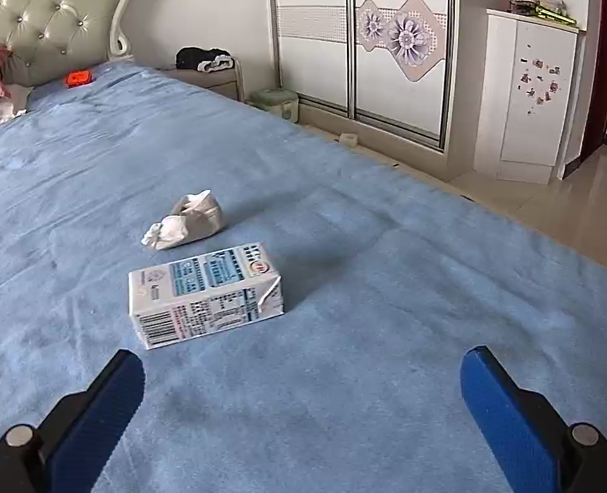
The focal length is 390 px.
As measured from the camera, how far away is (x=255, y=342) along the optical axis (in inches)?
10.82

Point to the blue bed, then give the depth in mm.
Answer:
[365, 454], 200 mm

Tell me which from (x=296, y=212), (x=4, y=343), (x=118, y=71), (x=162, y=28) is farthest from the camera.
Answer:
(x=162, y=28)

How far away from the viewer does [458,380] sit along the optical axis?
0.773ft

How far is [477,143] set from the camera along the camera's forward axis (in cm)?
160.1

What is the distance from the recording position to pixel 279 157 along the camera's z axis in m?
0.549

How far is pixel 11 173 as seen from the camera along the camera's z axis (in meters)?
0.604

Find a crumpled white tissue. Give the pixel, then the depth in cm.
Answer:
(186,221), 36.5 cm

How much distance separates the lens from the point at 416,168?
1.670 metres

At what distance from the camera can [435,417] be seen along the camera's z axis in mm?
215

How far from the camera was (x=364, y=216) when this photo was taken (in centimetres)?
41.0

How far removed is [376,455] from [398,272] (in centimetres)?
17.0

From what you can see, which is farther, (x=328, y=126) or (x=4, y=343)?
(x=328, y=126)

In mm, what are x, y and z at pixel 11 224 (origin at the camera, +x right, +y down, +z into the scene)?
(-414, -31, 446)

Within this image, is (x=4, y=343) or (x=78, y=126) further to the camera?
(x=78, y=126)

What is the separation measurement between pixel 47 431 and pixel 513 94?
172.6 cm

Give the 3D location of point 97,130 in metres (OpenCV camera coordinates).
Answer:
(-0.443, -0.248, 0.739)

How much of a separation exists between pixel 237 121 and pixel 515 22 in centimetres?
125.1

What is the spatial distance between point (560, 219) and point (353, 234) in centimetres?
137.2
